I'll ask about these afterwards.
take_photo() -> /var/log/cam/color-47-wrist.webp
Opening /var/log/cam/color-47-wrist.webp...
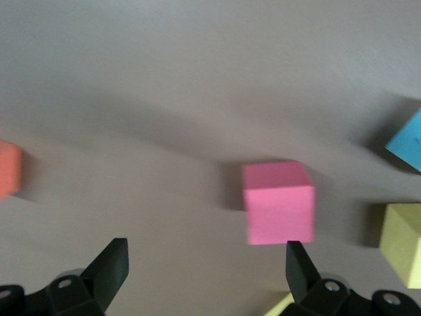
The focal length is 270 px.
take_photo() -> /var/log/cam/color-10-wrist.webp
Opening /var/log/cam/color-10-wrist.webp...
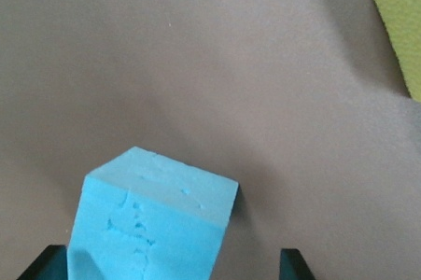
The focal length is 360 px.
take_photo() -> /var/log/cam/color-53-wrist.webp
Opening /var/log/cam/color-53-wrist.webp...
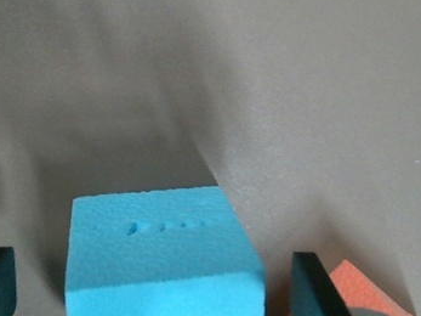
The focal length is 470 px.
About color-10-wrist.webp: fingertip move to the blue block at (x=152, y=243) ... left 1 cm; up 2 cm; back 2 cm
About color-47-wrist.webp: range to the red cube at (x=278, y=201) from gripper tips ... 10 cm
